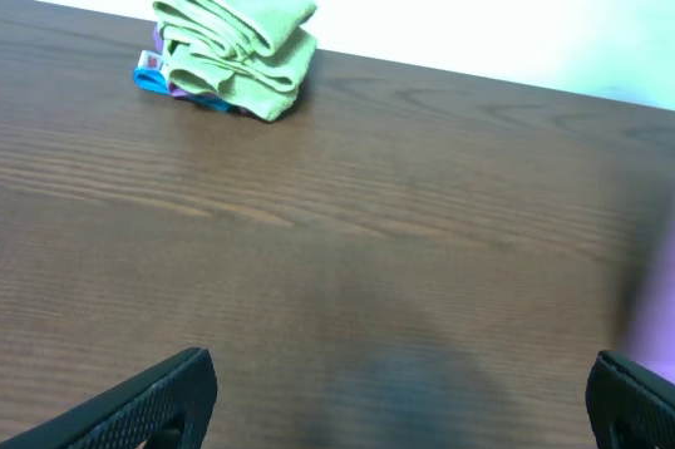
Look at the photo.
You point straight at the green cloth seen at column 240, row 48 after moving 14.2 cm to the left and 5.6 cm up.
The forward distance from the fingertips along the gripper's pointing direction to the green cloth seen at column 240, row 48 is 32.5 cm.
